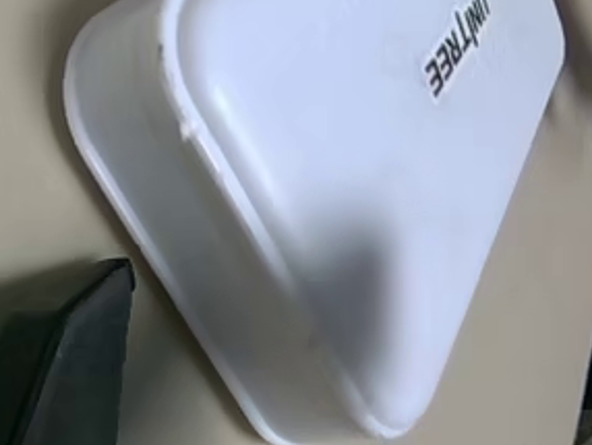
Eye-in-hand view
The distance from the camera to pixel (363, 15) comes out to 16.8 cm.
The 3D distance between pixel (199, 11) and pixel (174, 154) comes to 2.2 cm.
Pixel (102, 87) has a depth from the camera of 13.0 cm.
The photo places pixel (17, 406) at a depth of 8.4 cm.
The depth at pixel (261, 172) is 13.1 cm.
From where the picture was taken, pixel (388, 232) is about 16.2 cm away.
From the lens, pixel (199, 11) is about 12.5 cm away.
